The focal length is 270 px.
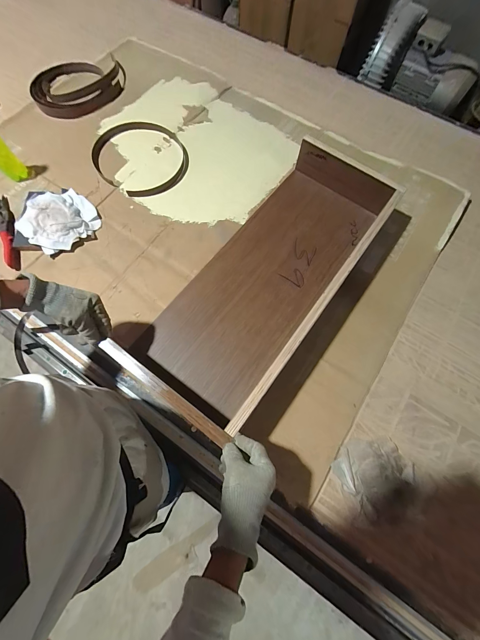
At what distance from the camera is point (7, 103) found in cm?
94.4

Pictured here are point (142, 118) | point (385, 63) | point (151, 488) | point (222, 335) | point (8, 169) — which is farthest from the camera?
point (385, 63)

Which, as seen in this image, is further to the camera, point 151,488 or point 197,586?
point 151,488

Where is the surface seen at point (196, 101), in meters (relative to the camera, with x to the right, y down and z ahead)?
(-0.138, -0.698, 0.860)

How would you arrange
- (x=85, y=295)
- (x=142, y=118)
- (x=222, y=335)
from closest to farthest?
(x=85, y=295) → (x=222, y=335) → (x=142, y=118)

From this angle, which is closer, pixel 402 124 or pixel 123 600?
pixel 402 124

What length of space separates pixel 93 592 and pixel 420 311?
1.47 meters

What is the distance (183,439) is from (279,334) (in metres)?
0.31

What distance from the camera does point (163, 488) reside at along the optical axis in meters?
0.45

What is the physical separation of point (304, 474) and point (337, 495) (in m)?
0.08

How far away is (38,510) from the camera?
20.9 cm

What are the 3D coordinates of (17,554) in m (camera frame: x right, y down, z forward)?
(-0.151, 0.159, 0.182)

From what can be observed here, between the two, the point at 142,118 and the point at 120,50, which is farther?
the point at 120,50

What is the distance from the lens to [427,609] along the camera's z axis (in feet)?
1.57

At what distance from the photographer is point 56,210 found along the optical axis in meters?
0.69

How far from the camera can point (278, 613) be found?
0.96 metres

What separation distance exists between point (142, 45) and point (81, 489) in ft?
4.38

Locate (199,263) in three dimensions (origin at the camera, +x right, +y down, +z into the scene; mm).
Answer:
(-101, -141, 668)

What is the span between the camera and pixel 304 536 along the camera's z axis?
1.731 feet

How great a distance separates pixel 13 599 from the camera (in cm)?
17.5

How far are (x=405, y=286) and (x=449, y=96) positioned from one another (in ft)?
3.94

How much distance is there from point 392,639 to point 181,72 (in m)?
1.65

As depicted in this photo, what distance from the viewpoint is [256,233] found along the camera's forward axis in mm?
695
